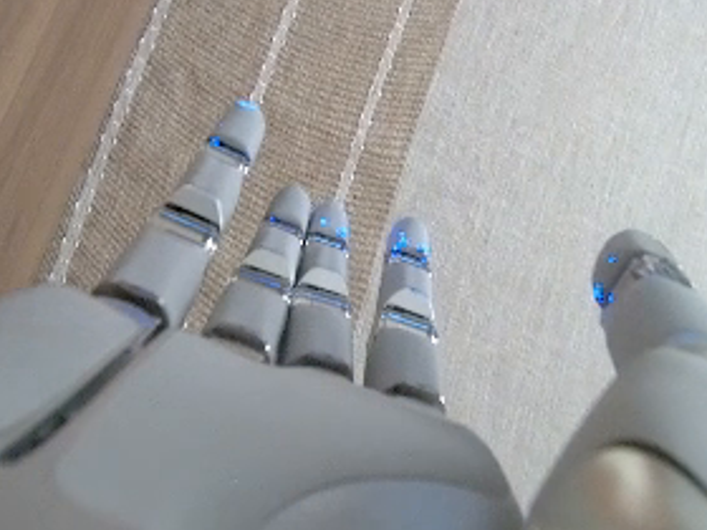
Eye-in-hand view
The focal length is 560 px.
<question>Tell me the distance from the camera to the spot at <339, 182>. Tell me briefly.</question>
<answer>It's roughly 56.3 cm from the lens.</answer>
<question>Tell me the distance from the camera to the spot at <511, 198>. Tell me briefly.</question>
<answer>It's roughly 61.0 cm from the lens.</answer>
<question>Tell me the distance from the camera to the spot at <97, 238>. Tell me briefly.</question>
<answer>It's roughly 50.3 cm from the lens.</answer>
